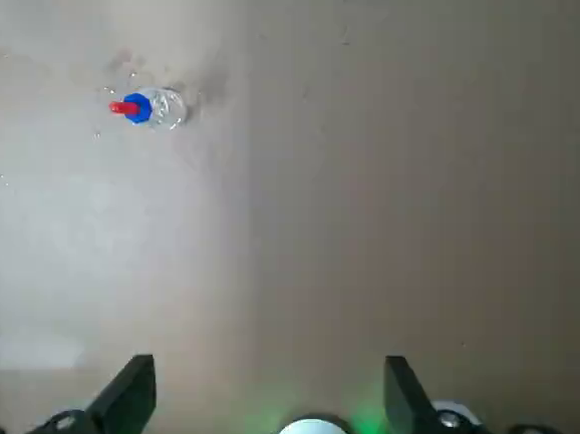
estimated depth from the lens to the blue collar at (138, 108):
47.5 cm
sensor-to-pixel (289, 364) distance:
66.8 cm
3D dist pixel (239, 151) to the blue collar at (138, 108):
15.9 cm
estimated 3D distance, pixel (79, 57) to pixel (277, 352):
55.6 cm
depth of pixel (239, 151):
58.6 cm
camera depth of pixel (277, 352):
66.4 cm
